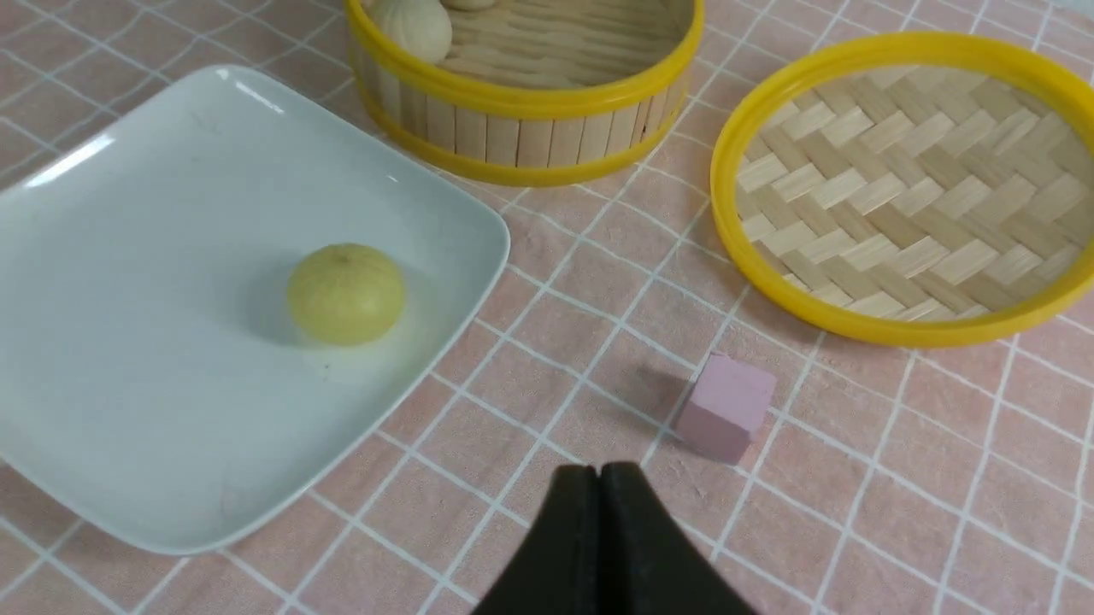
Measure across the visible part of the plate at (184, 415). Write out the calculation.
Real size ≈ 25.6 cm
Edge pixels: (64, 504), (333, 115)
Apparent size = √((333 - 64)² + (504 - 115)²) = 473 px
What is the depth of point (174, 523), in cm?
34.1
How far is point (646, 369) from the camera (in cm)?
41.0
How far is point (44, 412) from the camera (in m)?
0.364
